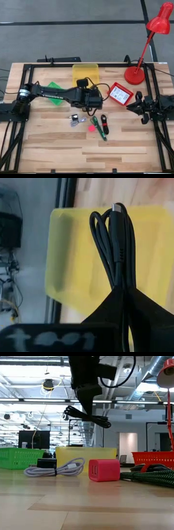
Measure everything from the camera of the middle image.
As the crow flies, the spot at pixel (20, 250) to the yellow bin @ (67, 254) is 2.6 m.
Comparing the yellow bin @ (67, 254) with the spot at pixel (126, 188), the nearer to the camera is the spot at pixel (126, 188).
In this image, the depth of the spot at pixel (12, 229) is roughly 2.6 m.
The depth of the spot at pixel (16, 304) is 3.0 m.
